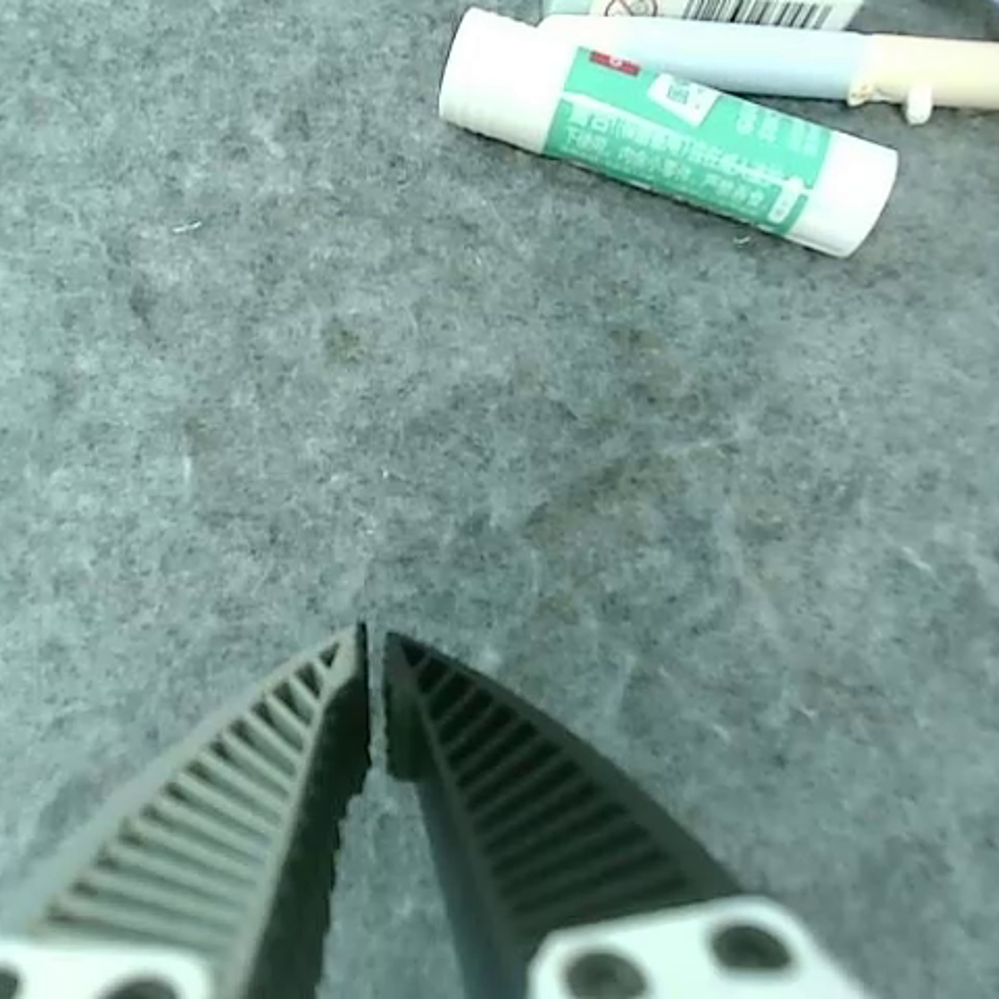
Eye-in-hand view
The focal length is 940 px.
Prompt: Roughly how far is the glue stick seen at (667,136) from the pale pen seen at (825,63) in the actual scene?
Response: About 40mm.

